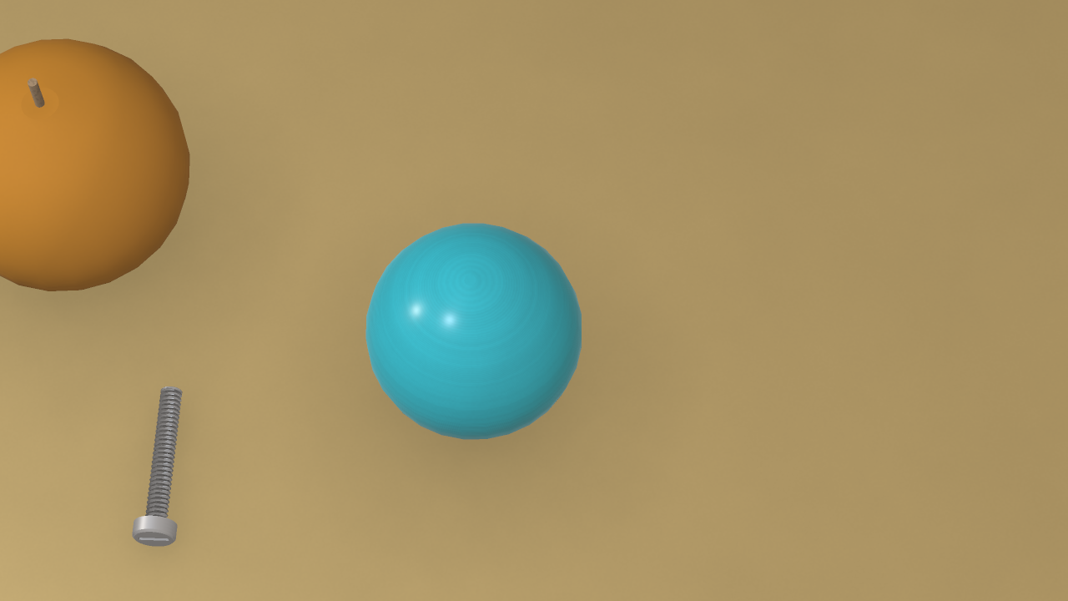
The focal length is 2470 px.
Has the ball at (474, 331) got more than 49 centimetres of space between it and the camera?
A: No
B: Yes
-> B
I'd like the distance from the camera to the surface at (603, 368).
A: 14.2 centimetres
B: 67.4 centimetres
C: 30.9 centimetres
D: 146.9 centimetres
-> B
Range to the surface at (350, 170)?
A: 265.2 centimetres
B: 136.7 centimetres
C: 70.4 centimetres
-> C
